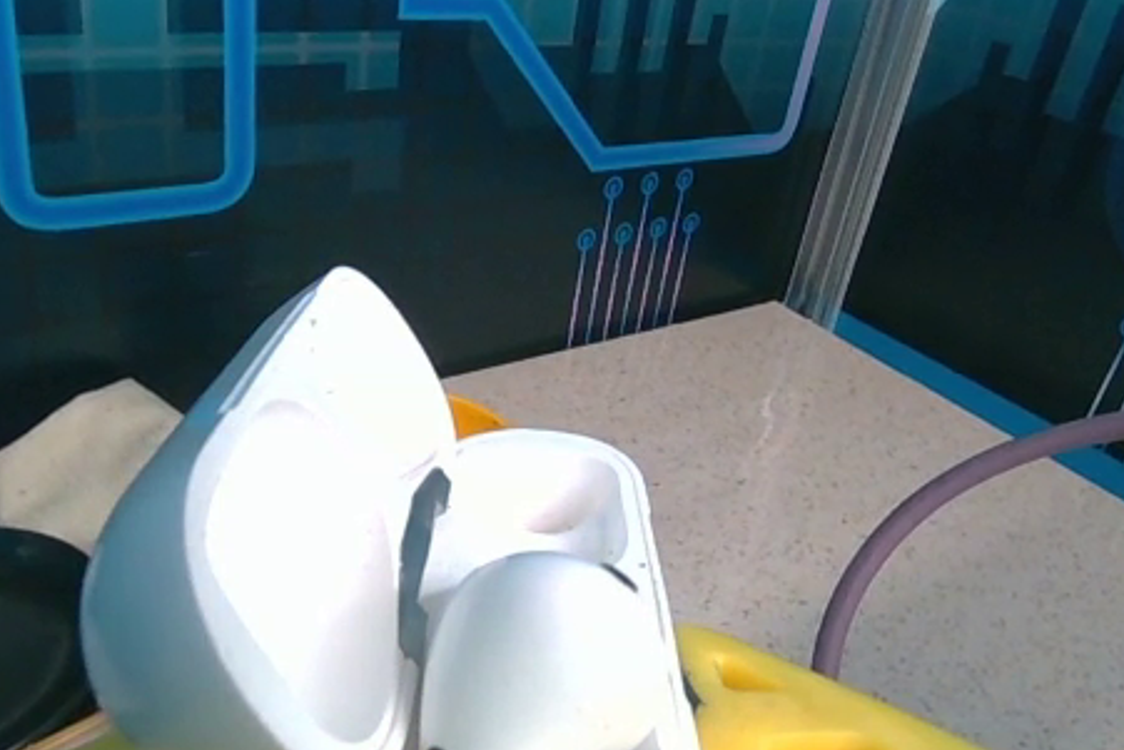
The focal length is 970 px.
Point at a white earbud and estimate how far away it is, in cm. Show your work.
Pixel: (559, 676)
Endpoints: (422, 702), (661, 702)
Apparent size = 661 - 422 = 239 px
Physical size ≈ 1.5 cm
Distance from the camera = focal length · physical size / apparent size = 970 · 1.5 / 239 = 6.1 cm
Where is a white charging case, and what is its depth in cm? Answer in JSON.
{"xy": [240, 596], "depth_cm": 5.2}
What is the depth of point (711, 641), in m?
0.081
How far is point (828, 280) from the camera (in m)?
0.883
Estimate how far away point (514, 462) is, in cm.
9.8
